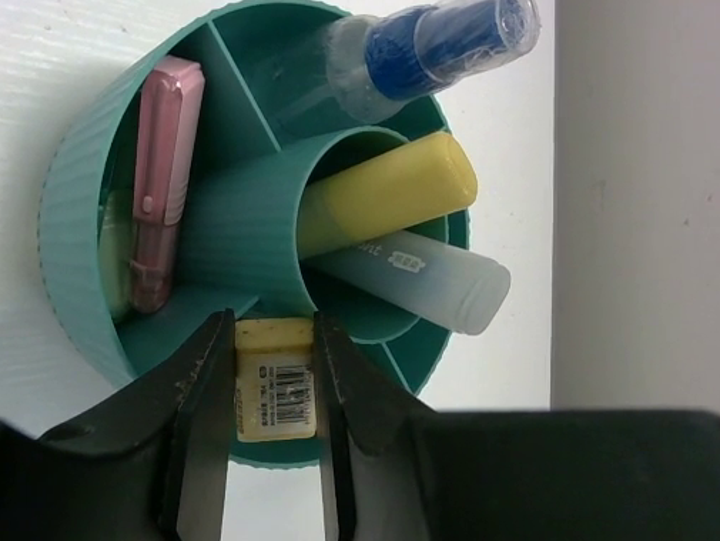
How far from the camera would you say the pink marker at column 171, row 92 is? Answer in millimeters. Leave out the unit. 156
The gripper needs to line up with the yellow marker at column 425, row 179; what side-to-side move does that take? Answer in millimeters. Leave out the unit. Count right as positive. 42
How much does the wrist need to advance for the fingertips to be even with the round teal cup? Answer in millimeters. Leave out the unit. 23
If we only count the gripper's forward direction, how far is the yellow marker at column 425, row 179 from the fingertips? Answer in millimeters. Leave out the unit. 34
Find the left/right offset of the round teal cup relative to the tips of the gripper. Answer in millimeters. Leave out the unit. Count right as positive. -11
